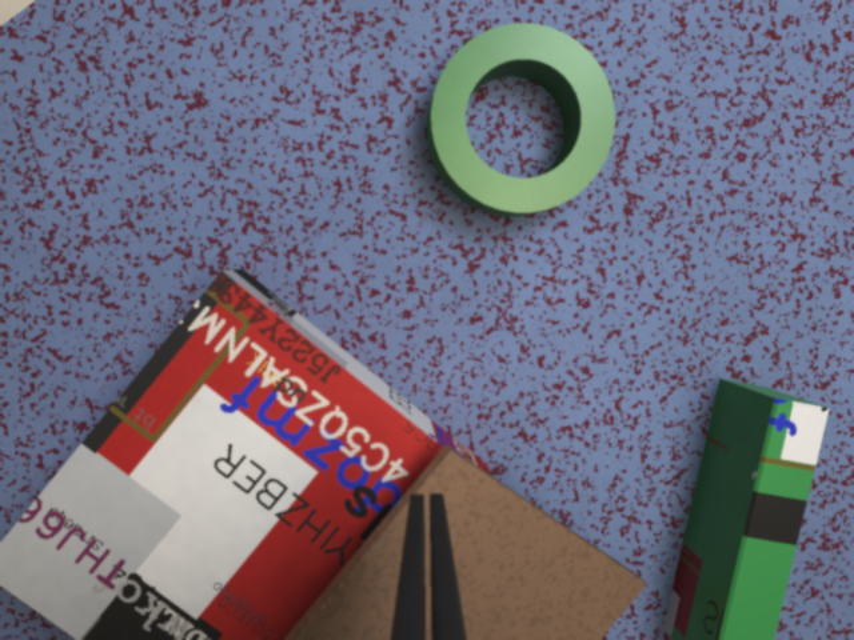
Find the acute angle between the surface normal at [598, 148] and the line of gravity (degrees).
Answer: 0 deg
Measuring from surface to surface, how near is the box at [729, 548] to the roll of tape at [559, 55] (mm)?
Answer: 75 mm
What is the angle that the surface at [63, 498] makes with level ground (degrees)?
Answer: 0 deg
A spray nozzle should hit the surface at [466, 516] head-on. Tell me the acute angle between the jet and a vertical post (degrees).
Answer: 24 deg
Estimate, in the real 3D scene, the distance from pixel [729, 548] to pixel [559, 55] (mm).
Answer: 145 mm
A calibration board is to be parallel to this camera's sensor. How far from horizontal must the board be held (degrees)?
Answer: 6 deg
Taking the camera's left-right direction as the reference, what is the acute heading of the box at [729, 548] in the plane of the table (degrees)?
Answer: 79 deg
